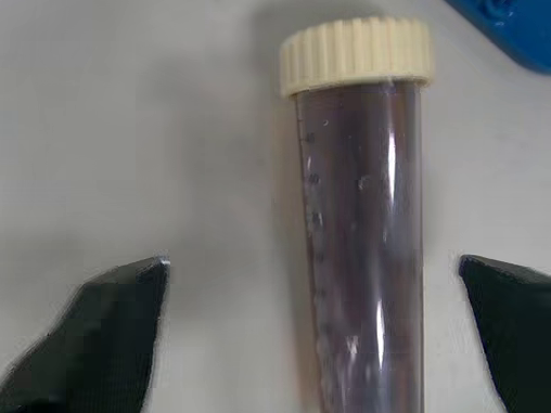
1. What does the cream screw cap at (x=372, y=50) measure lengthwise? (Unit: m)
0.034 m
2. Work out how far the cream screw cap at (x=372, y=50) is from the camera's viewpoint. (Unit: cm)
8.9 cm
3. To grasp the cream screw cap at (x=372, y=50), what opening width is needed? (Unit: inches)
0.5 in
